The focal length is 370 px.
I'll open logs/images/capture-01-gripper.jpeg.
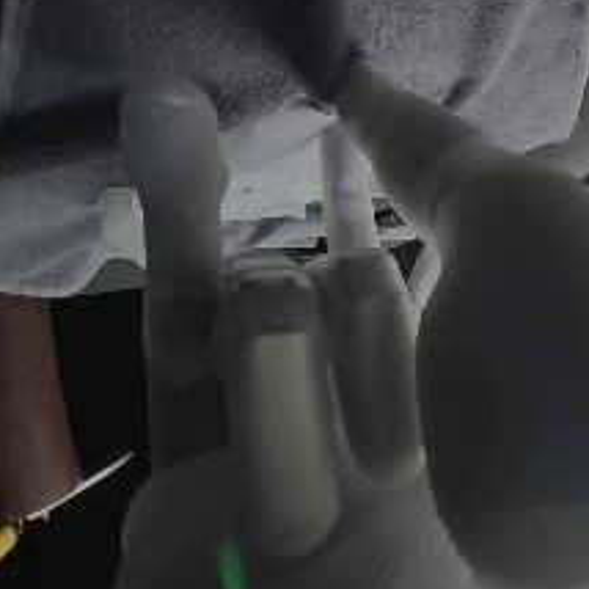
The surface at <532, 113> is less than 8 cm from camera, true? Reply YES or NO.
NO.

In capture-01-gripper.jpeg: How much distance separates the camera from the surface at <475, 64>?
Approximately 11.3 cm.

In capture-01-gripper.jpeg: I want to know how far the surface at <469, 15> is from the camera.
That's 8.7 cm.

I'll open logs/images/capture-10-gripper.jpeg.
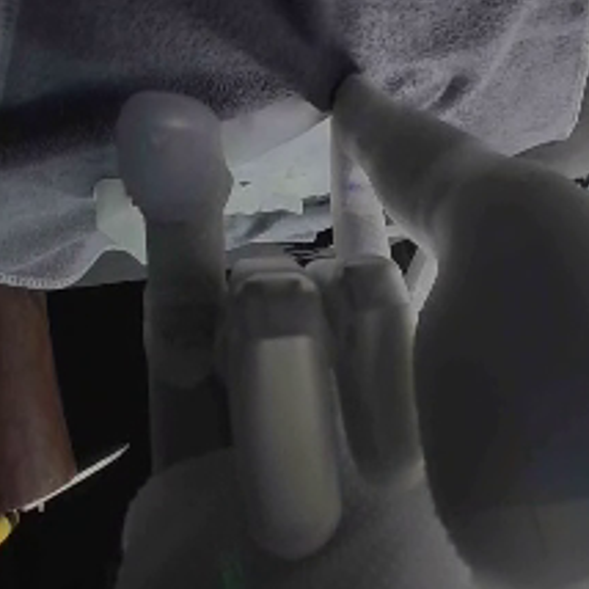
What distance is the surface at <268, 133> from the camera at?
The depth is 14.3 cm.

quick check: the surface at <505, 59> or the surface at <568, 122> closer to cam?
Closer: the surface at <505, 59>

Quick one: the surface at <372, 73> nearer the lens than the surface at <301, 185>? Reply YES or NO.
YES.

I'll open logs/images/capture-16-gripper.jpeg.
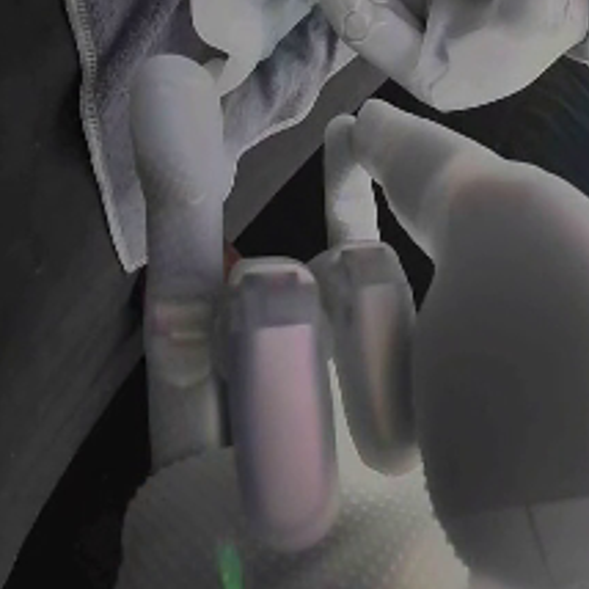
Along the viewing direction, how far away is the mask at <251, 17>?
About 17.7 cm from the camera.

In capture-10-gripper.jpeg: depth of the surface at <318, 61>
Close to 10.4 cm.

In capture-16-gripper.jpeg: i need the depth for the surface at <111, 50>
13.3 cm from the camera.

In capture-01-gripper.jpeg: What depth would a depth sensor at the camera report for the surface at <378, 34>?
9.5 cm.

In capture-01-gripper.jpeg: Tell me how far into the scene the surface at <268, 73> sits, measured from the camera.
Around 10.3 cm.

